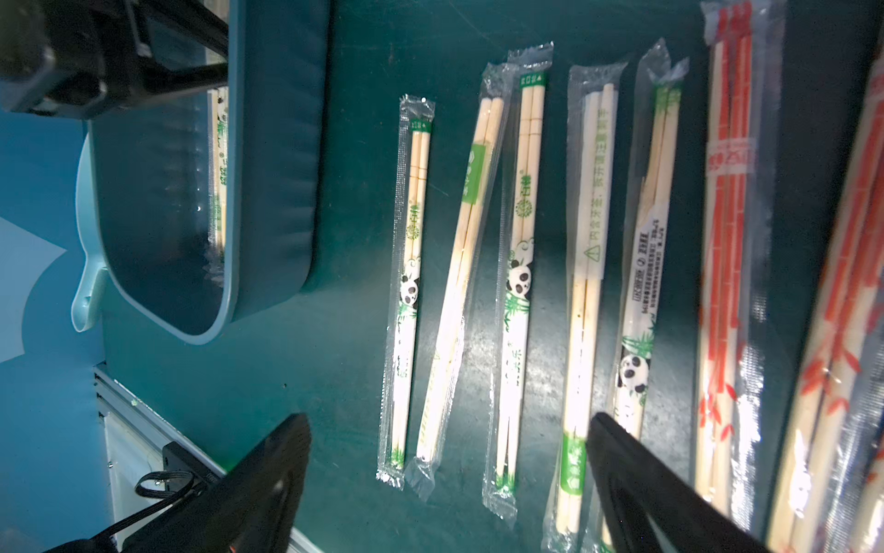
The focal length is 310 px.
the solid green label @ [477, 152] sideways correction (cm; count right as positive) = 1.7
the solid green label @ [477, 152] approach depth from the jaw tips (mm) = 100
